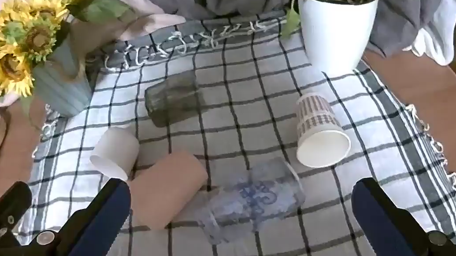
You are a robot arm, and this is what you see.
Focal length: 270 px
answer left or right: which way must the blue vase move to be horizontally centred in the image? Format: JSON
=> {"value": "right"}
To place the white cup at pixel (115, 154) at the horizontal centre of the image, should we move it left or right? Format: JSON
=> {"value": "right"}
On the image's horizontal axis, does the blue vase fall left or right of the paper cup at pixel (323, 140)? Format: JSON
=> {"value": "left"}
